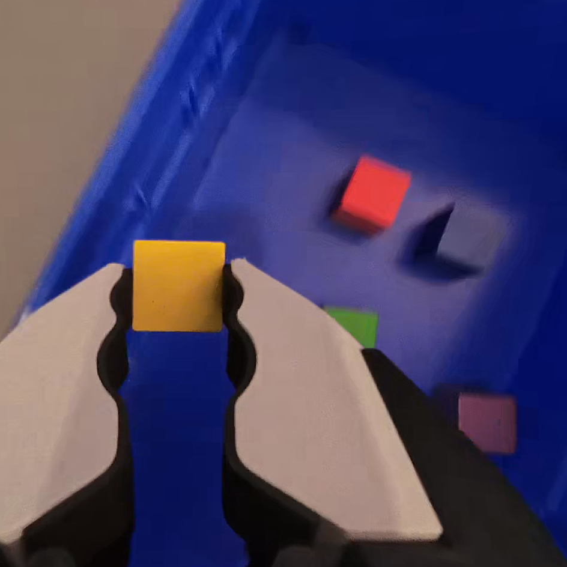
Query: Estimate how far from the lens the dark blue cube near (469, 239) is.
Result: 24.5 cm
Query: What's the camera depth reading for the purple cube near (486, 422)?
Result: 23.4 cm
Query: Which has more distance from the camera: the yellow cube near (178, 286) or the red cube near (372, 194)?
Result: the red cube
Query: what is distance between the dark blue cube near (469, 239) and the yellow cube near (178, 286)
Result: 16.1 cm
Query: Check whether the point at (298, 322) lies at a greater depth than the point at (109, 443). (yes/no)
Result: yes
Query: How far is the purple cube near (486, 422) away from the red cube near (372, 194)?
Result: 11.3 cm
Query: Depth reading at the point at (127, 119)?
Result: 15.3 cm
